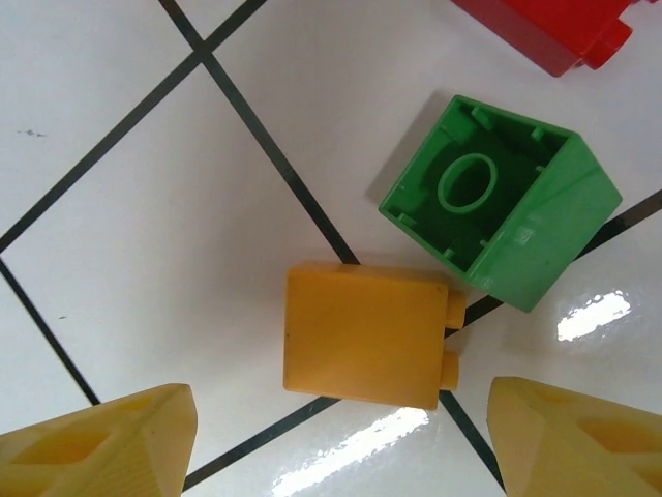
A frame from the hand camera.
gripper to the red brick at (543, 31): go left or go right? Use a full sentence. Relative to the gripper, the red brick at (543, 31) is on the right.
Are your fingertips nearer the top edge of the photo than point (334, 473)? Yes.
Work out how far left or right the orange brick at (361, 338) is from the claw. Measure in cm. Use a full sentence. Measured left/right from the fingertips, the orange brick at (361, 338) sits 0.5 centimetres right.
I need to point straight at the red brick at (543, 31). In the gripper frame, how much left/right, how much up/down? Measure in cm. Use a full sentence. Aligning the claw with the red brick at (543, 31) in the end effector's frame takes 4.1 centimetres right and 7.6 centimetres up.
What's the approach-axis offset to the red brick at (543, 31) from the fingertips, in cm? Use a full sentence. To be level with the red brick at (543, 31), the gripper must still advance 2.6 centimetres.
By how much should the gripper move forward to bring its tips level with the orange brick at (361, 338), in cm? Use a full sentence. Along where the gripper points, the separation between its tips and the orange brick at (361, 338) is 1.1 centimetres.
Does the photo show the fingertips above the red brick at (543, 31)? No.
